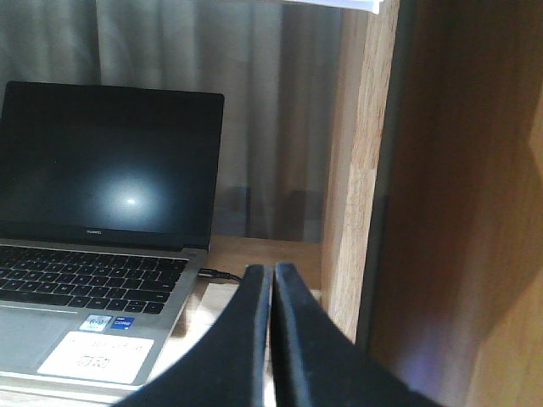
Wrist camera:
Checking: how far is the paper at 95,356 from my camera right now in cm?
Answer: Maybe 35.4 cm.
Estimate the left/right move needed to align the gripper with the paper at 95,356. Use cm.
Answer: For the paper at 95,356: 14.6 cm to the left.
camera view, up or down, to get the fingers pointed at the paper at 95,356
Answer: Move down in the image.
